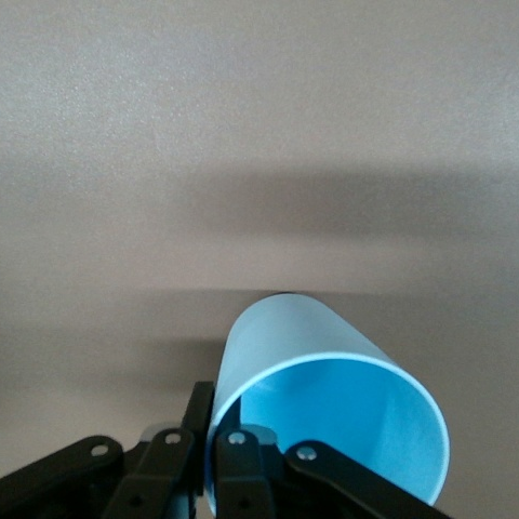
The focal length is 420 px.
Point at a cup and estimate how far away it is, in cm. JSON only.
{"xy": [309, 378], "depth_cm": 21.3}
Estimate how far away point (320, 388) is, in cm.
20.6
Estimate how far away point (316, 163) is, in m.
0.186
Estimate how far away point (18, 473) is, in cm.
10.2
